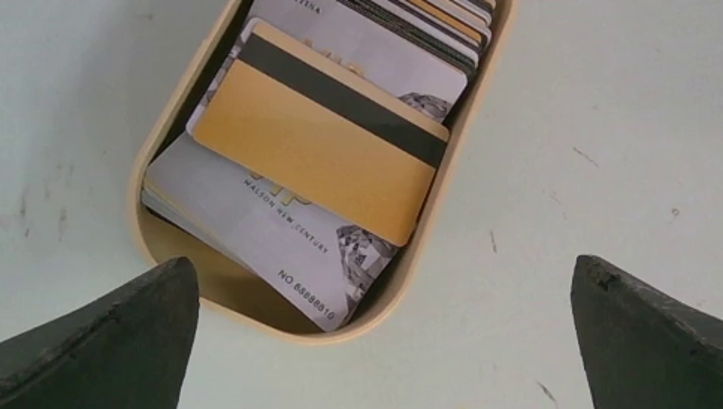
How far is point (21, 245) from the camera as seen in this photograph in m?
0.236

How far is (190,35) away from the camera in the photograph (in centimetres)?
26.6

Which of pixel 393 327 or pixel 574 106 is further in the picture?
pixel 574 106

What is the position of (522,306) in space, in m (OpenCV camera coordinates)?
(0.072, 0.046, 0.285)

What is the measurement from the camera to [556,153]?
0.997 ft

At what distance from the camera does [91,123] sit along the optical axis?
250 mm

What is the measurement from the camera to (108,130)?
0.251 meters

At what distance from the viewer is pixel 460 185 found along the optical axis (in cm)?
28.7

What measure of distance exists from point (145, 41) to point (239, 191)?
0.272 feet

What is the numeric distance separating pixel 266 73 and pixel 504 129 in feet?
0.395

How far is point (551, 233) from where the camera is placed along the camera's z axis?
29.6 centimetres

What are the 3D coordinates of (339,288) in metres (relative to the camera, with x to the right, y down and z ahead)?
(-0.007, 0.030, 0.231)

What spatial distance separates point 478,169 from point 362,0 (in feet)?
0.310

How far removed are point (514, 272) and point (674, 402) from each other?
0.194 metres

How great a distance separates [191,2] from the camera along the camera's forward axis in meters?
0.269

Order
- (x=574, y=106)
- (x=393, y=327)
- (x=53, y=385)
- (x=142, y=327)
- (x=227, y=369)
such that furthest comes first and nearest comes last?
(x=574, y=106) → (x=393, y=327) → (x=227, y=369) → (x=142, y=327) → (x=53, y=385)

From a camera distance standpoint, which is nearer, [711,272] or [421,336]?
[421,336]

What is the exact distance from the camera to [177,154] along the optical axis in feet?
0.730

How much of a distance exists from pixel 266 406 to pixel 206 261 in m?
0.065

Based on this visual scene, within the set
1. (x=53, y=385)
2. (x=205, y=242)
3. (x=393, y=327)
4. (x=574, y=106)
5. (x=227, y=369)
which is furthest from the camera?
(x=574, y=106)

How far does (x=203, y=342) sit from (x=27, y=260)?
69mm

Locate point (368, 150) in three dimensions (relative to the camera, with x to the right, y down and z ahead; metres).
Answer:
(0.003, -0.020, 0.241)
